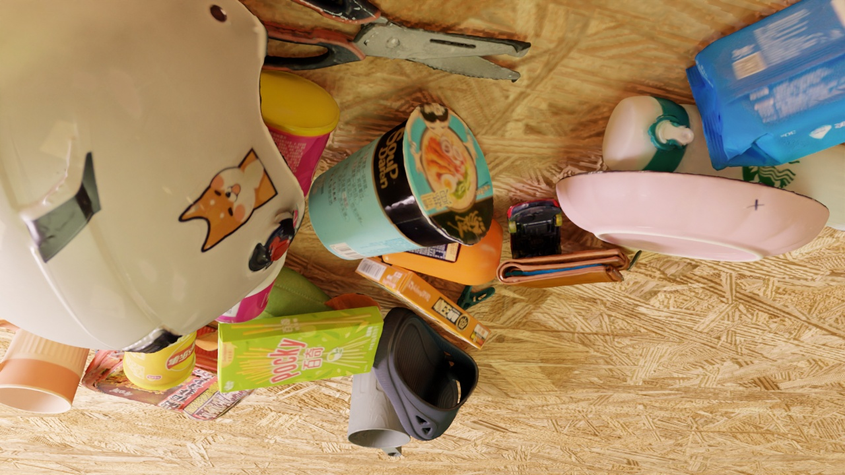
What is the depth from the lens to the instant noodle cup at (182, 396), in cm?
75.9
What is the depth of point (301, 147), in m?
0.44
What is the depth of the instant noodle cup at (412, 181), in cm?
47.8
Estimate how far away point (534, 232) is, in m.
0.54
